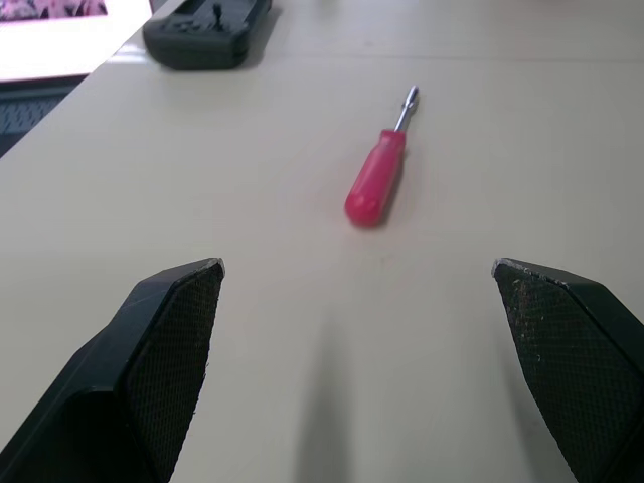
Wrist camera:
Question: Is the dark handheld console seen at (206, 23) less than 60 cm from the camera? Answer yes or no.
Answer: Yes.

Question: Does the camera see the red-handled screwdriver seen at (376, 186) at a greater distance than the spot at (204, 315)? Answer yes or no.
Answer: Yes.

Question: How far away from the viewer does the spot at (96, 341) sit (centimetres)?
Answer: Roughly 6.1 cm from the viewpoint.

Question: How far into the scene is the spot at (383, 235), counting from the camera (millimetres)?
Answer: Somewhere near 222 mm.

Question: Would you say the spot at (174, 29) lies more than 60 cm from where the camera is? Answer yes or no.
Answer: No.

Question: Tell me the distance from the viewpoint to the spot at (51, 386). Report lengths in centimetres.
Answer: I'd say 5.6 cm.

